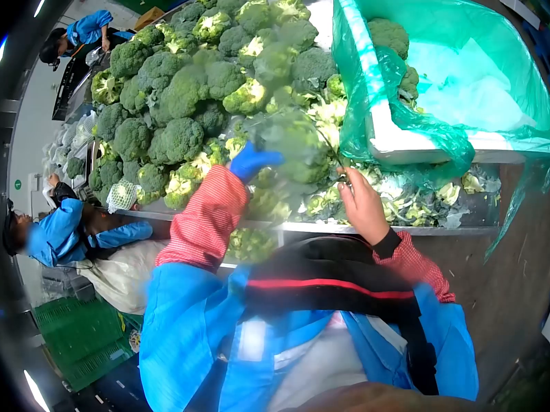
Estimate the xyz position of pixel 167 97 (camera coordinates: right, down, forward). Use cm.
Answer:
(-27.0, -26.6, 42.3)

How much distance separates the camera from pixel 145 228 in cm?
109.6

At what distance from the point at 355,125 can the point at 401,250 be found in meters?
0.227

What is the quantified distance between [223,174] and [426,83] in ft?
1.771

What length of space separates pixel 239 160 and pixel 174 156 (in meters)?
0.222

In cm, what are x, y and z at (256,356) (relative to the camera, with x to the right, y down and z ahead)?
(-1.8, 13.4, 15.3)

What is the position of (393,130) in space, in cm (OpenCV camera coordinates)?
(17.1, -11.1, 25.8)

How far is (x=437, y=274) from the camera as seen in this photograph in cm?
26.9

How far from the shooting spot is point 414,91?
0.341 metres

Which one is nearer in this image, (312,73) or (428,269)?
(428,269)

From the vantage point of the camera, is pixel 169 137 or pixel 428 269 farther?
pixel 169 137

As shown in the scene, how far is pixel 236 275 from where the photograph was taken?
28.2cm

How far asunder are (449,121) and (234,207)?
551 millimetres

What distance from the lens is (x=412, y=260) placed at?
283mm

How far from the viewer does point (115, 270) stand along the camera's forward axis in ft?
3.010

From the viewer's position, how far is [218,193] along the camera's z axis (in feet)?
1.226

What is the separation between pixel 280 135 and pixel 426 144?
0.793 ft

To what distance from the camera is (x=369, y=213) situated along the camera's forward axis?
332mm

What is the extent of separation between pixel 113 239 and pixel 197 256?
951 millimetres

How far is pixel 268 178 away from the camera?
546 mm
